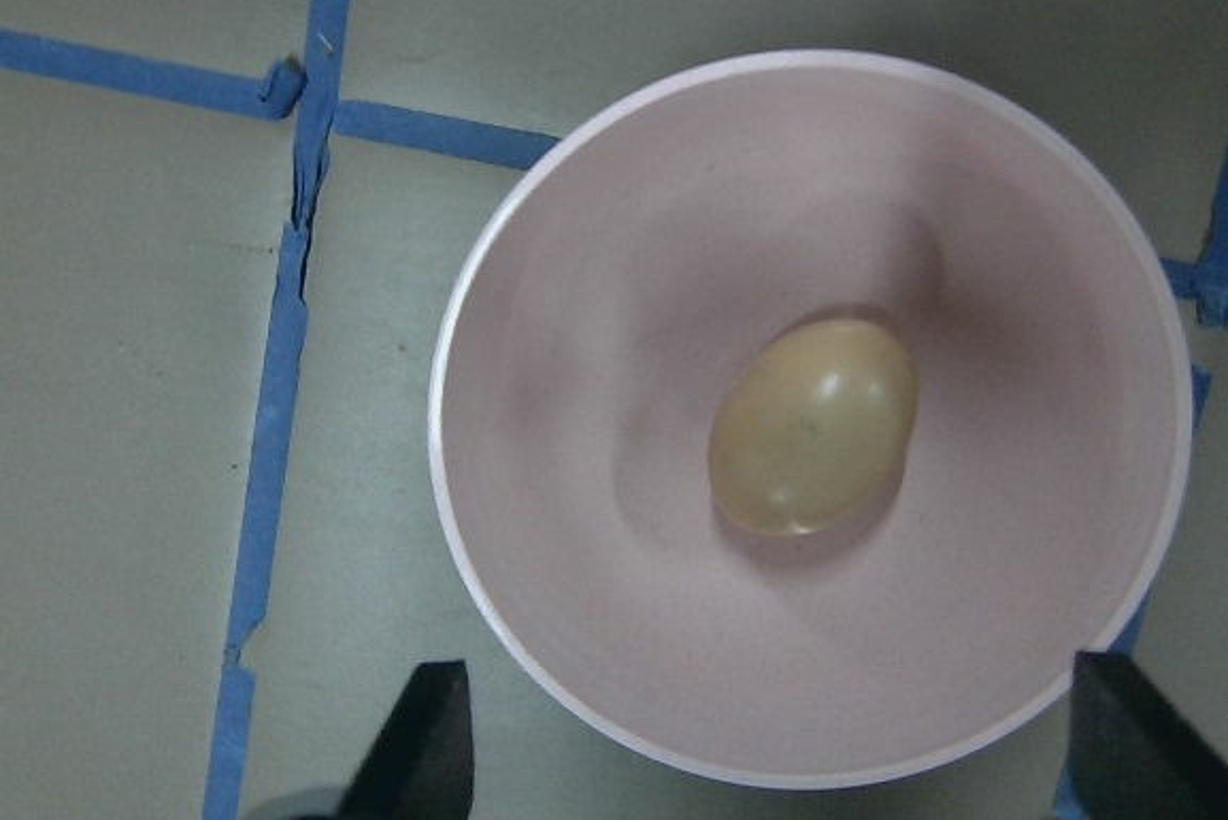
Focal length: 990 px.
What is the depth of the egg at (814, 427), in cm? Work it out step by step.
Real size ≈ 4.8 cm
Opposite edges: (814, 322), (814, 529)
Size in the image = 529 − 322 = 207 px
Distance from the camera = focal length × real size ÷ size in the image = 990 × 4.8 ÷ 207 = 23.0 cm
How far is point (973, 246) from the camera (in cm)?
22.9
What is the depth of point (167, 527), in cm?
27.2
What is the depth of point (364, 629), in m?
0.28
